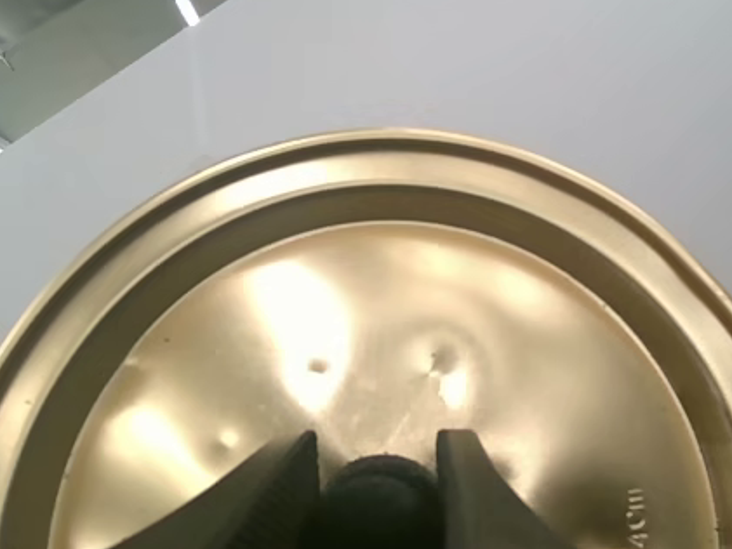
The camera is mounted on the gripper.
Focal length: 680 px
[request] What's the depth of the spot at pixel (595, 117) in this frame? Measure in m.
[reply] 0.405 metres
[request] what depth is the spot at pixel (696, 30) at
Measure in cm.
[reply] 40.9 centimetres
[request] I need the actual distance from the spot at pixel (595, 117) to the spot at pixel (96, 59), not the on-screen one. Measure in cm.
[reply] 141.1 centimetres
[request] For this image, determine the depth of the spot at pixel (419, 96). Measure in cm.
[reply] 40.4 centimetres
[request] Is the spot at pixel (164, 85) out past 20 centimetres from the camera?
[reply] yes
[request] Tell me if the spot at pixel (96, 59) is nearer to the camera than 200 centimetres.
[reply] yes
